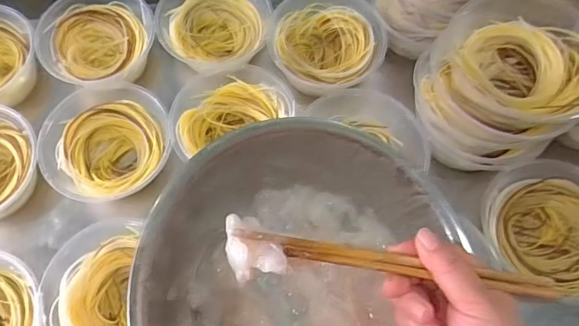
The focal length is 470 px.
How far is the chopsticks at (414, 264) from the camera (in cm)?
33.2
